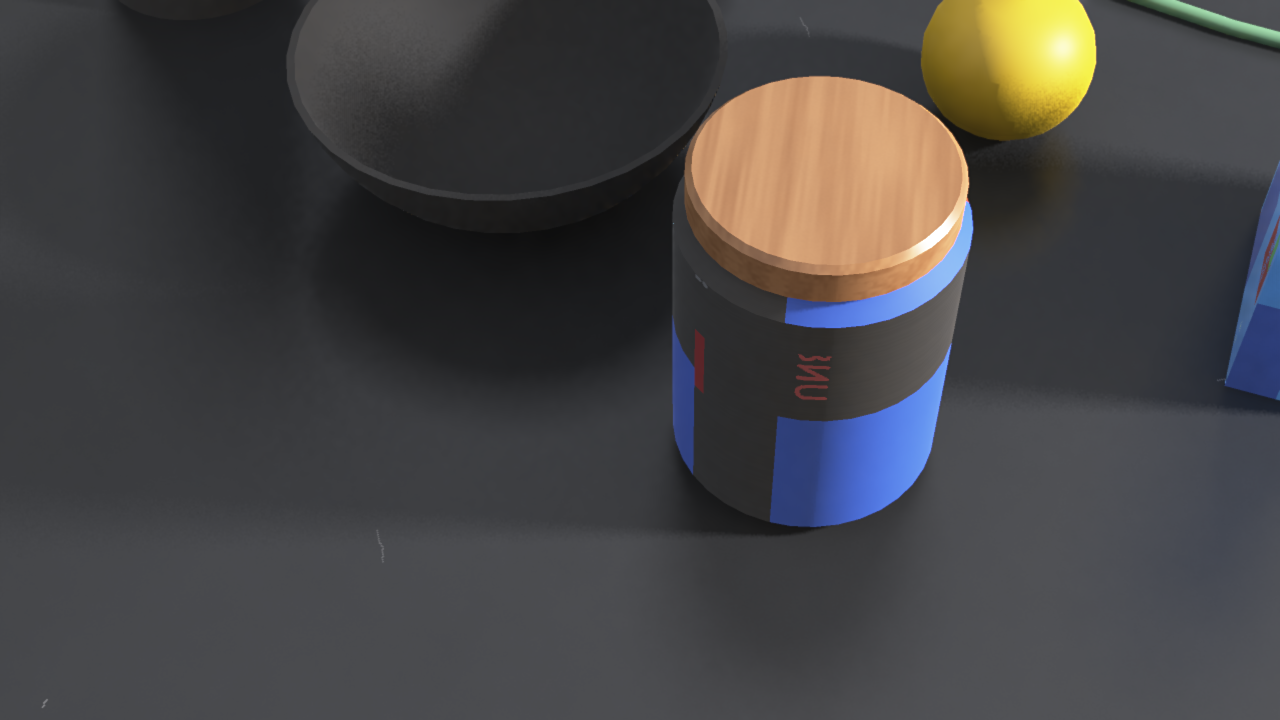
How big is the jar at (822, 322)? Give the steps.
Actual span ≈ 14.4 cm
Opposite edges: (822, 77), (822, 525)
Span in pixels = 525 - 77 = 448 px
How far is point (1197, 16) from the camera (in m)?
0.716
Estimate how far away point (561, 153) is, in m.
0.670
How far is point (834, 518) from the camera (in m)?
0.551
